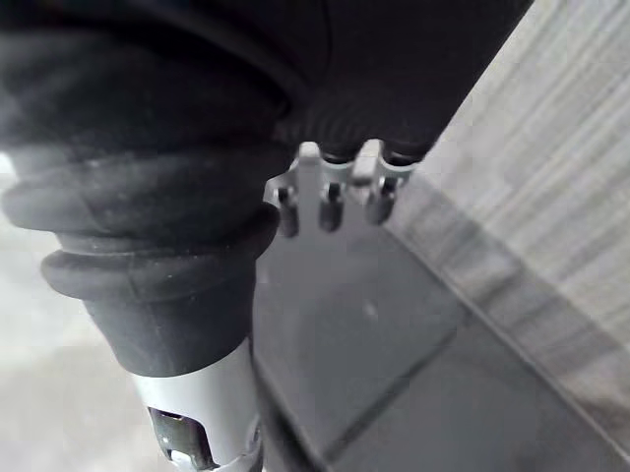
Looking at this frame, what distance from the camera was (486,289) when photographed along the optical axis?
64.5 centimetres

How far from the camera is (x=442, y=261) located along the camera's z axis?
2.311 ft

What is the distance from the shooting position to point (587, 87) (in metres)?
0.446

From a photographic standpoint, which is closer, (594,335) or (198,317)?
(198,317)

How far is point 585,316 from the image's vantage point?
527 mm

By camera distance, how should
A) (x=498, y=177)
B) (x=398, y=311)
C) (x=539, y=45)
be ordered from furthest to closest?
(x=498, y=177), (x=539, y=45), (x=398, y=311)

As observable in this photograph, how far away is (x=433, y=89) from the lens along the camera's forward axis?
2.67 inches

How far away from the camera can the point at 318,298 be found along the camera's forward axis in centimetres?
36.6

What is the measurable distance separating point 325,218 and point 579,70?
21.30 inches

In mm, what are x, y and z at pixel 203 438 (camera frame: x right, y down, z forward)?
(-25, 47, 73)

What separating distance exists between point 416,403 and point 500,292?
1.405ft

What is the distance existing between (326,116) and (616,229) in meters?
0.629

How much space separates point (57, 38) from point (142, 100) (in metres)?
0.010

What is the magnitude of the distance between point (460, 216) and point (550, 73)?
28.1 cm

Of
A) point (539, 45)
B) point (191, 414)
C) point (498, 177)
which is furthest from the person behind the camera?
point (498, 177)

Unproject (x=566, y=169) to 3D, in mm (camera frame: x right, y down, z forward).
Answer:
(431, -130, 493)

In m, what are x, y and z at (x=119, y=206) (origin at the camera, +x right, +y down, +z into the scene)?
(-0.029, -0.006, 0.046)

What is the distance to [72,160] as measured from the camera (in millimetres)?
44

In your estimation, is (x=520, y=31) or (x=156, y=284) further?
(x=520, y=31)

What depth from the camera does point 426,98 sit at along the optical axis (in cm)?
7.0

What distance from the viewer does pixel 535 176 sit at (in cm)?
52.7

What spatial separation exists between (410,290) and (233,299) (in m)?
0.412

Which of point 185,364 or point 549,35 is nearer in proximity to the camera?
point 185,364
